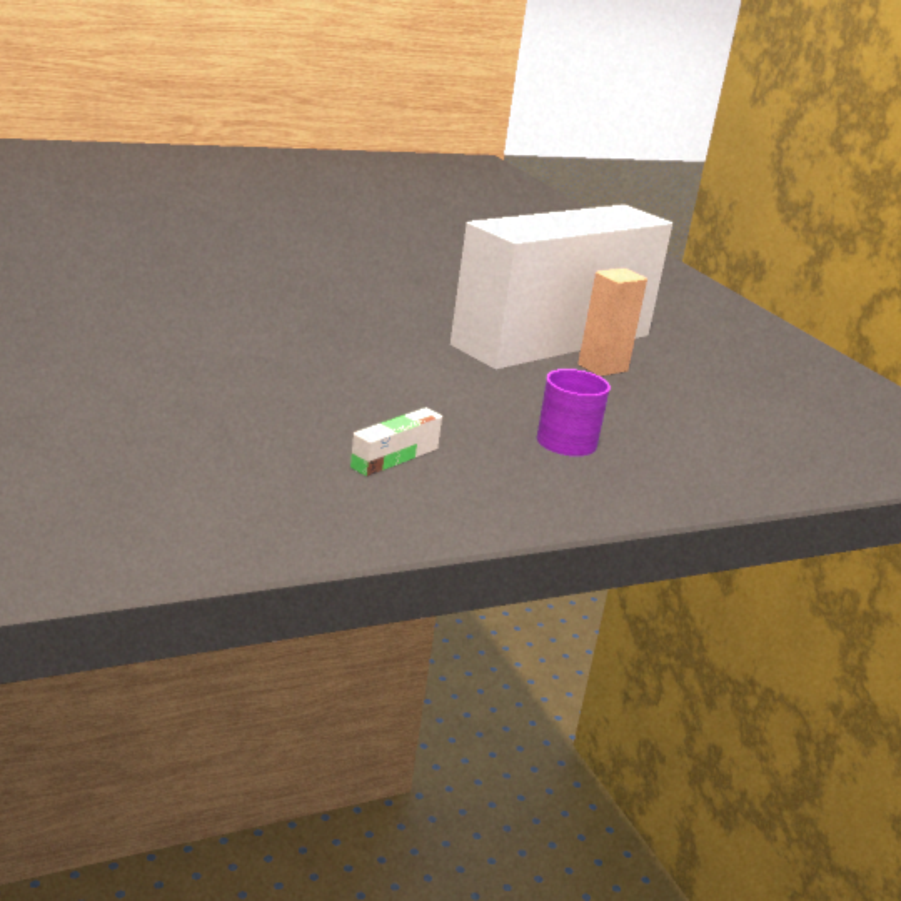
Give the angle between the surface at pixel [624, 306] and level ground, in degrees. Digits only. 90
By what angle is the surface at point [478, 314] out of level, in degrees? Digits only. 90
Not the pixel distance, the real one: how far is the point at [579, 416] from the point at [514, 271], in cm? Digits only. 12.2
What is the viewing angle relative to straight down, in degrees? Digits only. 64
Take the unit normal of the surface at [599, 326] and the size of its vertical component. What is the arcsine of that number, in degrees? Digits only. 1
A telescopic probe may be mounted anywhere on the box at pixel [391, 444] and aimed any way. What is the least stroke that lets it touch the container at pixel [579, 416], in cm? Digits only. 5.8
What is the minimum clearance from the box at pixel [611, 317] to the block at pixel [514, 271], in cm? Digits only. 1.7
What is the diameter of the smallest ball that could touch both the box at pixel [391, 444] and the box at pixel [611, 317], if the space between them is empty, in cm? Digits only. 16.0
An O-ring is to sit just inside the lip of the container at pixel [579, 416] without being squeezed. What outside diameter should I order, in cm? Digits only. 3.1
